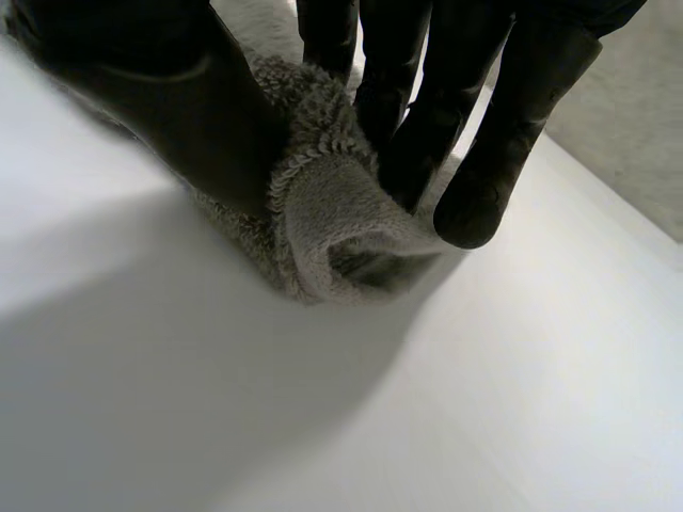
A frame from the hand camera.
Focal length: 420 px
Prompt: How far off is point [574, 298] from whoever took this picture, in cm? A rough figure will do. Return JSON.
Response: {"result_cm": 27}

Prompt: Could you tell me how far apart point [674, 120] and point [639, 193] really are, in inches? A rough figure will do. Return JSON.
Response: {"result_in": 4}

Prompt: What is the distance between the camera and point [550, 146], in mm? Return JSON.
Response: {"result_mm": 507}

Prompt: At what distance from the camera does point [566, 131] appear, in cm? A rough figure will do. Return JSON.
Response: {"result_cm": 56}

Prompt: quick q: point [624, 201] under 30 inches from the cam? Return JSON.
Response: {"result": true}

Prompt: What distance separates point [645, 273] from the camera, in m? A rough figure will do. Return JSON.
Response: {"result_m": 0.37}

